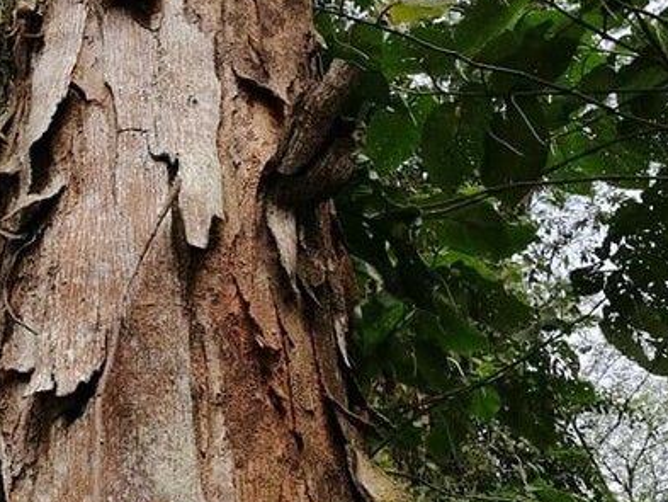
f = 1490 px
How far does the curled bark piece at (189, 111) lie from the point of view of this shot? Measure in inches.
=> 70.5 inches, roughly.
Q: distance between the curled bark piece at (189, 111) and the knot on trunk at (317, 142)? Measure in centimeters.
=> Roughly 19.0 centimeters.
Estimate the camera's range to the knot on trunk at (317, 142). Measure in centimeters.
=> 167.2 centimeters, roughly.
